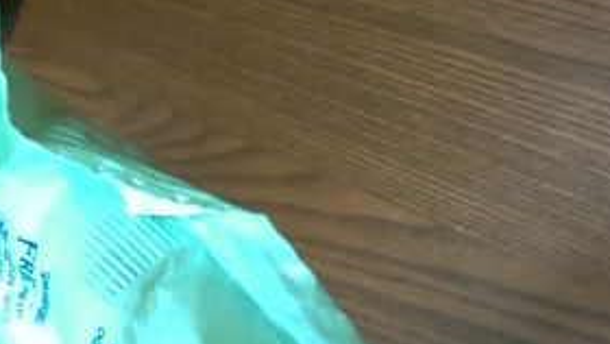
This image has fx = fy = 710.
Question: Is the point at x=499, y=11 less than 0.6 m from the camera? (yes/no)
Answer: Yes.

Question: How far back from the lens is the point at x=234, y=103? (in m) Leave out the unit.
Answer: 0.426

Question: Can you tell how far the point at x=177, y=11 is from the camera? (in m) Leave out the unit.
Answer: 0.455

